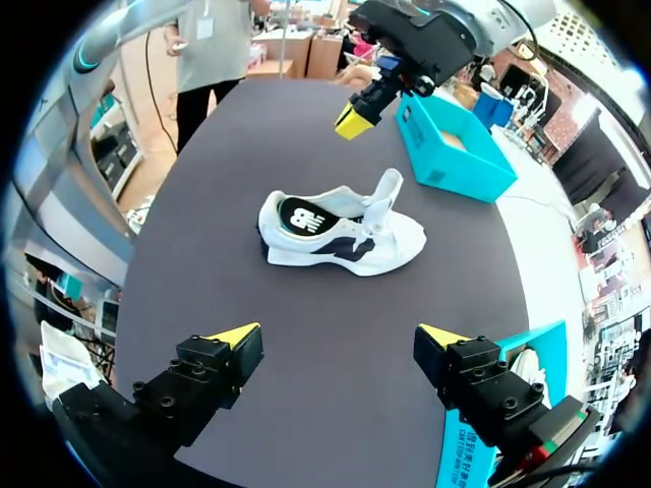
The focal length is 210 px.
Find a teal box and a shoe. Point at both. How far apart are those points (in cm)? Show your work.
Teal box: pixel (478, 172), depth ≈ 44.2 cm
Shoe: pixel (349, 229), depth ≈ 29.1 cm
Difference in the image plane ≈ 38.6 cm
Depth difference = 44.2 − 29.1 = 15.1 cm
Total distance = √(difference in the image plane² + depth difference²) = √(38.6² + 15.1²) = 41.4 cm
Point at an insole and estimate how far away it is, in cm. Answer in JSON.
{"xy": [303, 218], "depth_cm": 30.7}
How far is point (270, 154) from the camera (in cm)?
46.2
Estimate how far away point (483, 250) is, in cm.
46.0
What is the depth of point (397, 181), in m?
0.25
